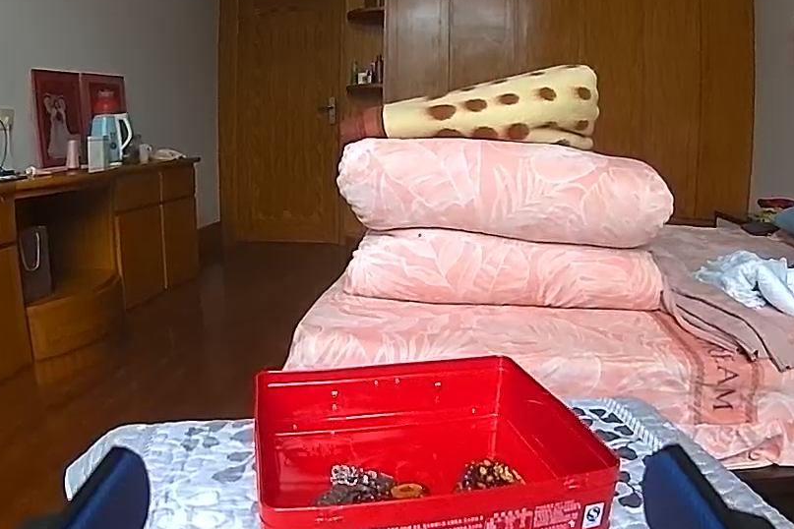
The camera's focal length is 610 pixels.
Pushing the pink cover at (x=401, y=183) to the red box at (x=418, y=423) moves it, in depth from the camera, closer
Toward the pink cover at (x=401, y=183), the red box at (x=418, y=423) must move in the image in this vertical direction: up.
